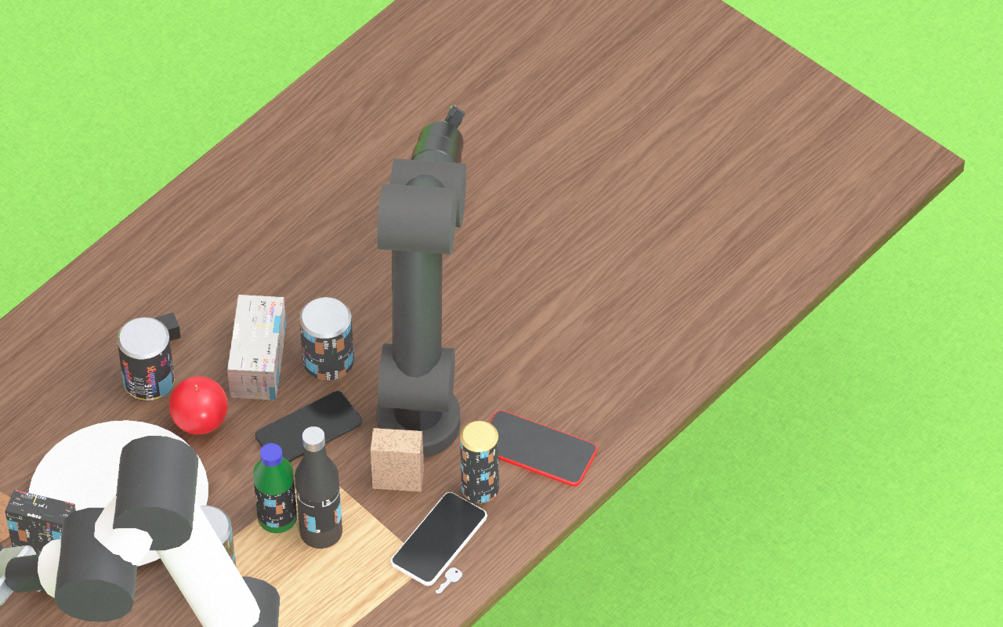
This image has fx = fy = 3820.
The box near 257,347 is at a depth of 17.9 ft.
The distance of the bottle near 317,493 from the phone near 439,538 is about 0.7 ft.
The distance from the camera to the phone near 439,538 is 17.5 ft.
In the real scene, the box near 257,347 and the spot at pixel 334,425 are separated by 0.5 ft, point to point.
